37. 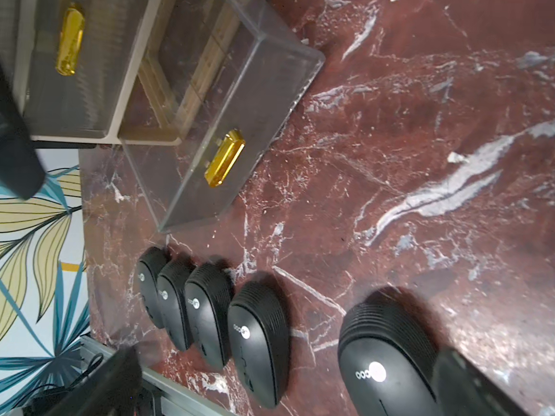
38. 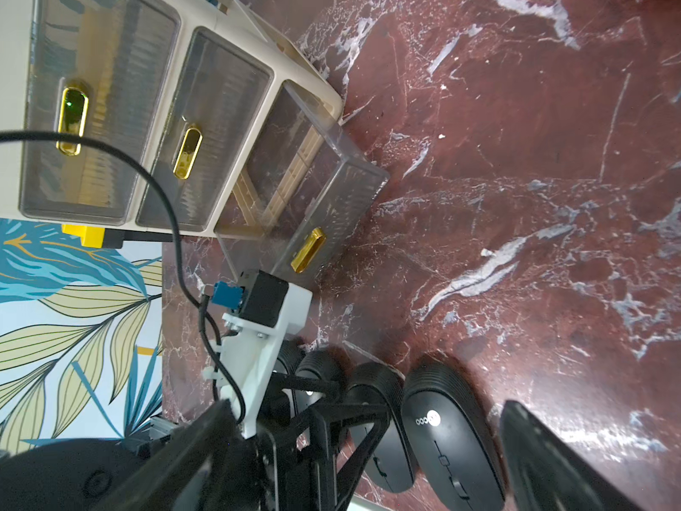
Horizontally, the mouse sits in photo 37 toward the left.
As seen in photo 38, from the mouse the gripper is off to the left.
